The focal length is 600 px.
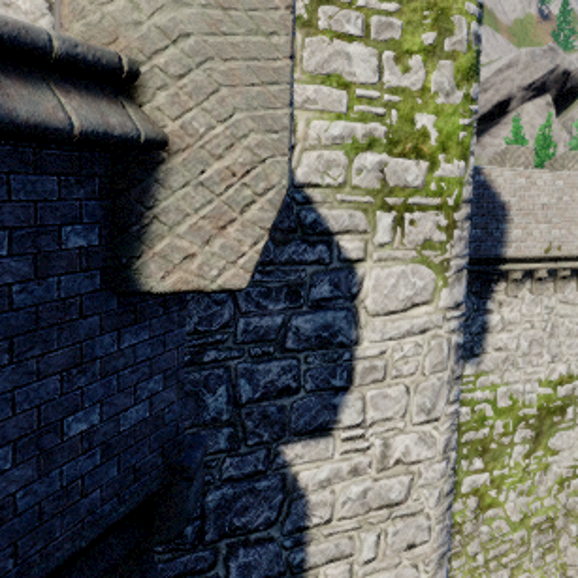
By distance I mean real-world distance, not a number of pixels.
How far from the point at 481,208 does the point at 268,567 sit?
12.1m

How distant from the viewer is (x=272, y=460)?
20.9 feet

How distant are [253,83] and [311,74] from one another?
2.45 meters

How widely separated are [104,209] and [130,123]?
484mm

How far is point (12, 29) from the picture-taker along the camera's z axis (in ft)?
8.50

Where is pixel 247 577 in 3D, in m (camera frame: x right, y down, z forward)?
(-0.36, 2.91, 6.51)

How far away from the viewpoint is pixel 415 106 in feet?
20.3

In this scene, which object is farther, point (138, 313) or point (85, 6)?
point (138, 313)

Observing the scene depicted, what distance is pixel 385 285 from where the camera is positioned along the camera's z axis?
21.2 ft

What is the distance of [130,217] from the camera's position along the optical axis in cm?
343

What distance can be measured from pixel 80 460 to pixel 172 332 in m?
0.93

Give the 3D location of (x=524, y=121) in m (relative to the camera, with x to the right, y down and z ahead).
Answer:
(24.02, -17.12, 57.37)

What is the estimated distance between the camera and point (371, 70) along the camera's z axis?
595cm

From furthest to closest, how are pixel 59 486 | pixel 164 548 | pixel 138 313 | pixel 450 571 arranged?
pixel 450 571 > pixel 164 548 > pixel 138 313 > pixel 59 486

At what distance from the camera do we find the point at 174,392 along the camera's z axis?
13.5ft

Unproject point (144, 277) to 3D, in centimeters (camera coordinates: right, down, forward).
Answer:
(-77, -8, 351)

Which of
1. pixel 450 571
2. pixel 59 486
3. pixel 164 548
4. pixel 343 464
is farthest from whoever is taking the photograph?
pixel 450 571

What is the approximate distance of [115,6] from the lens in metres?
3.20

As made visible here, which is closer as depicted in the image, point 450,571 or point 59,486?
point 59,486

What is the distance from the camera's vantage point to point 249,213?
12.0 feet

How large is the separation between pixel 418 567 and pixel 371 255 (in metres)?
3.89

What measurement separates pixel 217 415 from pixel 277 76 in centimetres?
357

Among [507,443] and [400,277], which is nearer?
[400,277]
